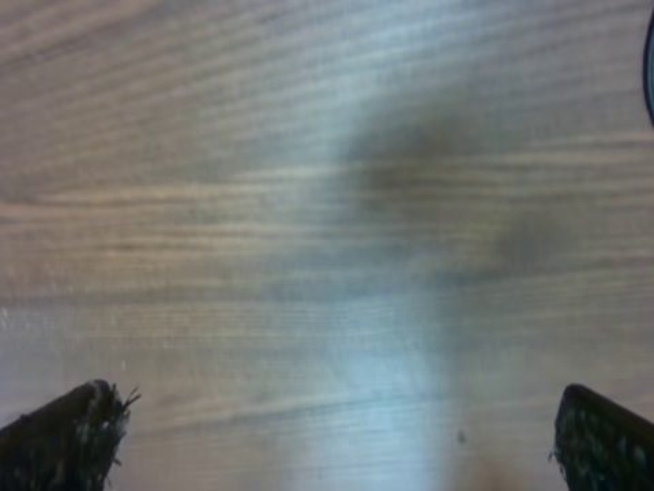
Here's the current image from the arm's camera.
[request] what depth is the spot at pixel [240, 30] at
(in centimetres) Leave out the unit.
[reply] 24.7
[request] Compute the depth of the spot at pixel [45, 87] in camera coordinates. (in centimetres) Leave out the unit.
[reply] 27.9
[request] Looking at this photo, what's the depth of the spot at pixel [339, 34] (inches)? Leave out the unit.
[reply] 9.4
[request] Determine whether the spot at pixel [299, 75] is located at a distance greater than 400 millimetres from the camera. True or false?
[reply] False.
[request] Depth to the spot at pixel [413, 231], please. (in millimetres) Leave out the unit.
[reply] 267
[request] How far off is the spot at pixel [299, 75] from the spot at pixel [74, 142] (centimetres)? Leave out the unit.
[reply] 15.3
